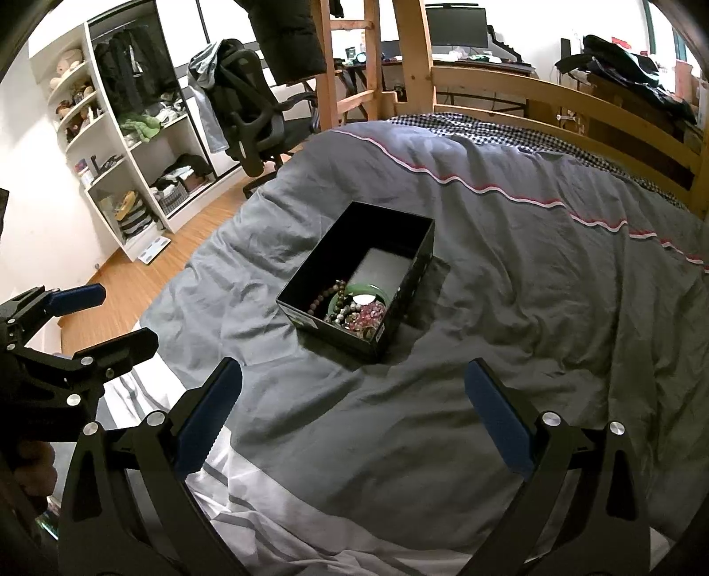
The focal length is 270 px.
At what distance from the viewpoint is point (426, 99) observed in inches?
28.43

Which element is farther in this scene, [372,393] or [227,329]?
[227,329]

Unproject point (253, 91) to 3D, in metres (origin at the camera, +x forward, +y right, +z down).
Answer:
(1.038, -0.502, -0.969)

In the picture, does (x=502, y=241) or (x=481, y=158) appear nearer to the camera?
(x=502, y=241)

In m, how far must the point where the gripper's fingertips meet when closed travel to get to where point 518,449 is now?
0.085

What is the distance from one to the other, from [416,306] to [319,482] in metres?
0.217

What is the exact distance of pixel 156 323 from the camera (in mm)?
304

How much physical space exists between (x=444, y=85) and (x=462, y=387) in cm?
86.6

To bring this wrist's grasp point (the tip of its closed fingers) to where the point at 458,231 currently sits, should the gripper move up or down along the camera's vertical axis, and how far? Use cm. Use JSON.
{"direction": "up", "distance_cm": 11.2}

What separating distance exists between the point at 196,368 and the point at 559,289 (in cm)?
45.6

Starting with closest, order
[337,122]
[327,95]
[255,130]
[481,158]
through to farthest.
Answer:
1. [481,158]
2. [327,95]
3. [337,122]
4. [255,130]

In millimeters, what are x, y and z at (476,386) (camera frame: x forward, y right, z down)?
(95, 48, 39)

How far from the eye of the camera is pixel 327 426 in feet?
0.743

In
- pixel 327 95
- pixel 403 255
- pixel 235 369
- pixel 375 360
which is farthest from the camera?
pixel 327 95

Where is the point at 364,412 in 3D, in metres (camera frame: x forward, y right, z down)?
(0.235, 0.010, 0.117)

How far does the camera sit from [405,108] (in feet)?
2.583

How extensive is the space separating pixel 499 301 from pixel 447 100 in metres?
1.937

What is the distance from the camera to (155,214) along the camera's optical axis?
65.06 inches

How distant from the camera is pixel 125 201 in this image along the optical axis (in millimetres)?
1367

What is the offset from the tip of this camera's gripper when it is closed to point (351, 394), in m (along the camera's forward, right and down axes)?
(0.122, -0.004, 0.068)

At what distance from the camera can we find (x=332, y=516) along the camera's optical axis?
0.547 ft

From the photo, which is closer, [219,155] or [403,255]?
[403,255]

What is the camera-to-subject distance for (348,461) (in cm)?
19.6

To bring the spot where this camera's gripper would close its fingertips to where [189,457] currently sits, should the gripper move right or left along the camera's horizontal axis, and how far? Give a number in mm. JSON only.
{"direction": "left", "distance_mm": 51}

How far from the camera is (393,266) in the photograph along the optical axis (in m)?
0.357

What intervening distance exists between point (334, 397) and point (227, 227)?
0.953 feet

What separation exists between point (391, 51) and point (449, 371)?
1.914 metres
